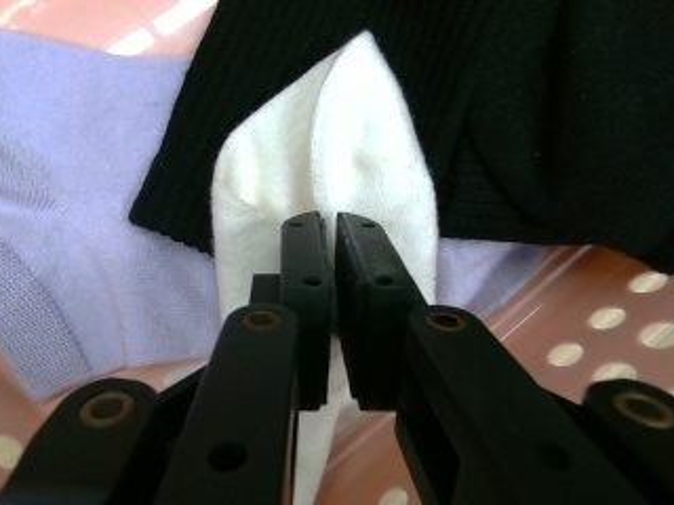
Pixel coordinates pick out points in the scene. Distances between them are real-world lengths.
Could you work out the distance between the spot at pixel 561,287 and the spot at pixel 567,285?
around 2 millimetres

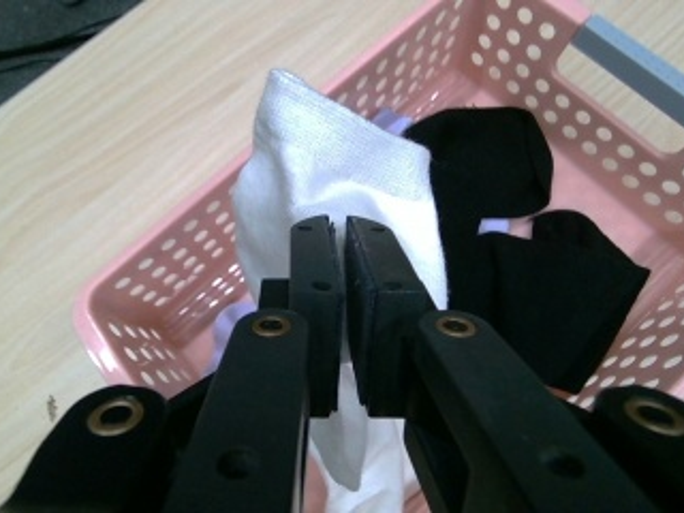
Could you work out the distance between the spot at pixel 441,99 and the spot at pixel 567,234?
around 122 millimetres

